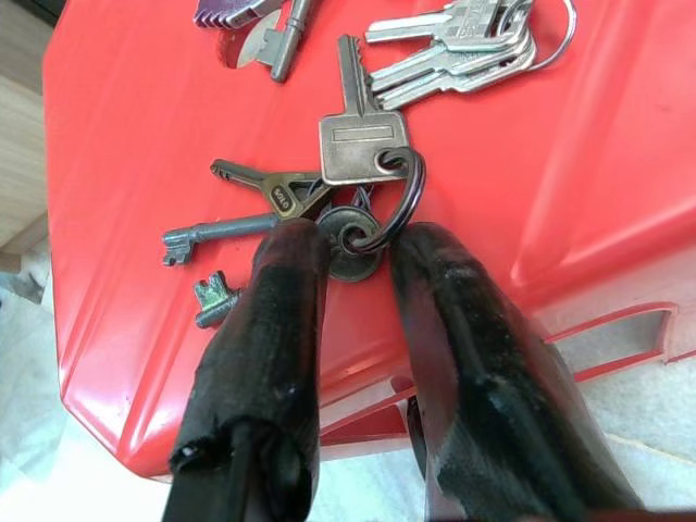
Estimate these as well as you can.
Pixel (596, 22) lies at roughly 9 cm from the camera.
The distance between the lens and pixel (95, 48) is 22 cm.
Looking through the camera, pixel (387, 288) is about 11 cm away.
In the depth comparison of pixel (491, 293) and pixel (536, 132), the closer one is pixel (491, 293).
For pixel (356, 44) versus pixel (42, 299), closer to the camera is pixel (356, 44).
